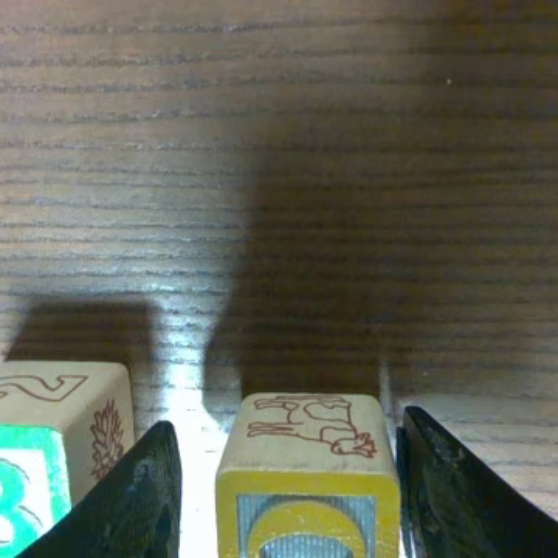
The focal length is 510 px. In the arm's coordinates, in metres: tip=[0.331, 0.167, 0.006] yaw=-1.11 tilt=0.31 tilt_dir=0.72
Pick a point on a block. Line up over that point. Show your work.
Block: at (307, 485)
Where the gripper would land: (276, 461)
Error right in the picture ≈ 0.007 m
Error up in the picture ≈ 0.004 m
Picture right, in the arm's axes = (cos(yaw), sin(yaw)) = (cos(-1.11), sin(-1.11)) = (0.445, -0.896)
Picture up, in the arm's axes = (-sin(yaw), cos(yaw)) = (0.896, 0.445)
Move = error right × picture right + error up × picture up = 0.007 × (0.445, -0.896) + 0.004 × (0.896, 0.445) = (0.007, -0.004) m
New position = tip + move = (0.331, 0.167) + (0.007, -0.004) = (0.338, 0.163) m
Distance to move = √(0.007² + (-0.004)²) = 0.008 m
Lined up already (within 0.02 m)? 0.008 < 0.02, so yes
